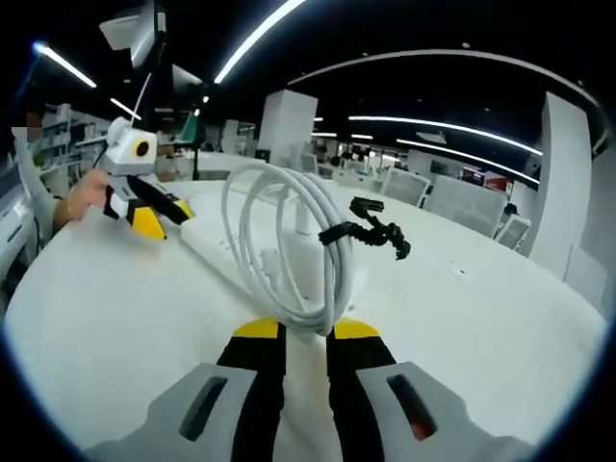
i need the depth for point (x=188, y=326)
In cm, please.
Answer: 11.1 cm, roughly.
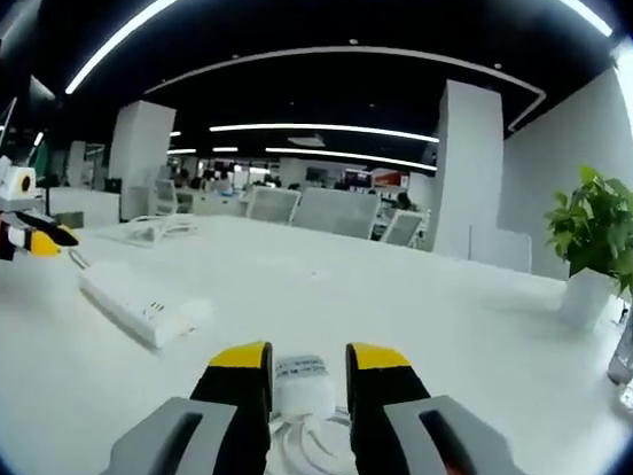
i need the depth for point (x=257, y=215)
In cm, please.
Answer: 193.2 cm, roughly.
